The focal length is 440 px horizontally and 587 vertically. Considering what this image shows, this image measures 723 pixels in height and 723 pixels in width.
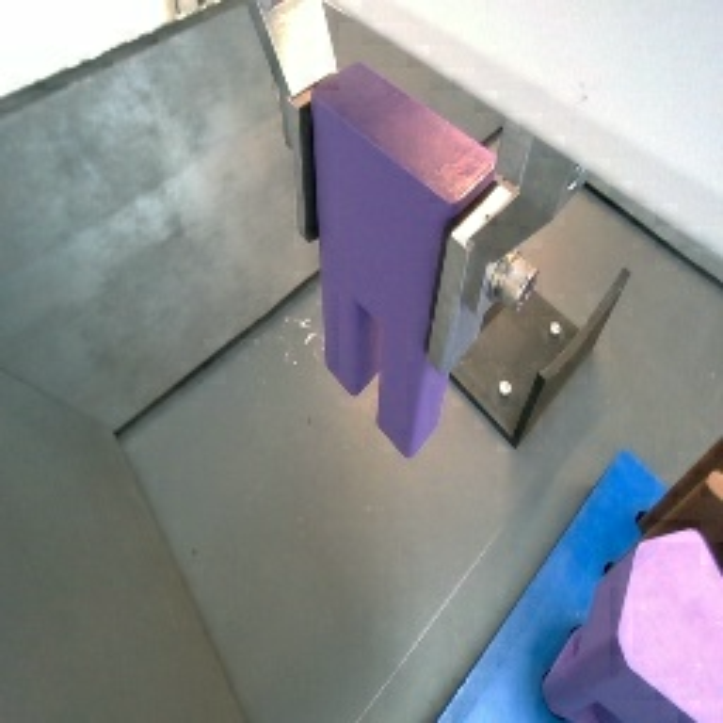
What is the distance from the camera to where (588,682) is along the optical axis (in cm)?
18.6

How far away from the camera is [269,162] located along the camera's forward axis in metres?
0.42

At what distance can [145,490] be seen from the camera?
354 millimetres

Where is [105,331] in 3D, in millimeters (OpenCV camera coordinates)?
(-205, -20, 365)

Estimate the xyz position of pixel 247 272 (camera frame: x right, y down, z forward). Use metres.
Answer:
(-0.099, -0.065, 0.415)

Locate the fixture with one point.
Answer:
[552,354]

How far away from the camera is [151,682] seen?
0.25 m

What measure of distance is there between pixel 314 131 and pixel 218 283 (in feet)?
0.94

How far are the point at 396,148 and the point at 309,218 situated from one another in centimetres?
4.9

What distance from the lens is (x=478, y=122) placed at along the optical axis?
55.3cm

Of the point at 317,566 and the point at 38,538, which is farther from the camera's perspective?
the point at 317,566

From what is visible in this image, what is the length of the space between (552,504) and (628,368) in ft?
0.45

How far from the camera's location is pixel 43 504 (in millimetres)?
280

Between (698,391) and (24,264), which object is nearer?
(24,264)

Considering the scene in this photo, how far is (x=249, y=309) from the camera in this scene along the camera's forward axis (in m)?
0.42

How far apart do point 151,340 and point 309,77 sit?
29.7cm

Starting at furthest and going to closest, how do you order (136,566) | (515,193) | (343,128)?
1. (136,566)
2. (343,128)
3. (515,193)

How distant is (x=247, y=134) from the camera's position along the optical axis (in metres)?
0.41
